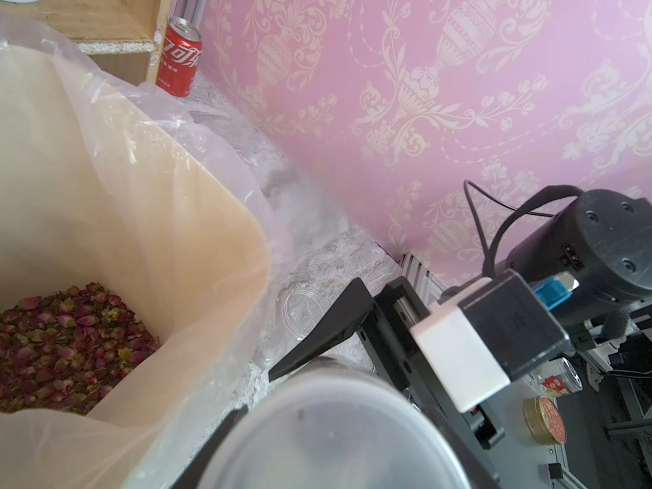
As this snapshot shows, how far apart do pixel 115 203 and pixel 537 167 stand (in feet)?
2.254

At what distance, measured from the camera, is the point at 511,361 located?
11.0 centimetres

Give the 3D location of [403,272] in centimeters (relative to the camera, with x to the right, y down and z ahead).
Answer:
(19.3, 6.4, 75.3)

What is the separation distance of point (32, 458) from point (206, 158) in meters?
0.167

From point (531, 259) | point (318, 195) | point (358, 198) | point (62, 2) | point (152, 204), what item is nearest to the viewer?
point (531, 259)

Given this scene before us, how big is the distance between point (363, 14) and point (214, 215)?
1.792 ft

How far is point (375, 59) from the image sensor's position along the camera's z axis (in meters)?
0.608

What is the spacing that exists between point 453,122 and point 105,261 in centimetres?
61.5

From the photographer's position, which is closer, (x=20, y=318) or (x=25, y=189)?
(x=25, y=189)

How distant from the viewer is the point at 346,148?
72.7cm

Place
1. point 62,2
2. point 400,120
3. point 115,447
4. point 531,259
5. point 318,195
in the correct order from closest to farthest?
1. point 115,447
2. point 531,259
3. point 62,2
4. point 400,120
5. point 318,195

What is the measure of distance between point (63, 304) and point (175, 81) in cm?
43.7

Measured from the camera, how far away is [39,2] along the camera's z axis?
0.272 meters

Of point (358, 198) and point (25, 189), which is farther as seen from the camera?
point (358, 198)

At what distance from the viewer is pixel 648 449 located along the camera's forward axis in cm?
233.4

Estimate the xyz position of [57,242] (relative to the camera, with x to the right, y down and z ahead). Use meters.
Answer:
(-0.242, -0.001, 0.284)

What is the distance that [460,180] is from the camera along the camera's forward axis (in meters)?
0.662

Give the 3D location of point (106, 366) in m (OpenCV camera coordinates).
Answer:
(-0.222, 0.116, 0.317)

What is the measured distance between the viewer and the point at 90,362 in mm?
310

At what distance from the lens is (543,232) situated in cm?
17.9

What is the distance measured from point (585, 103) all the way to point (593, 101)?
0.010 metres

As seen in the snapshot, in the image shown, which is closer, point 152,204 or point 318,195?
point 152,204

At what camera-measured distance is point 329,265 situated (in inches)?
24.40
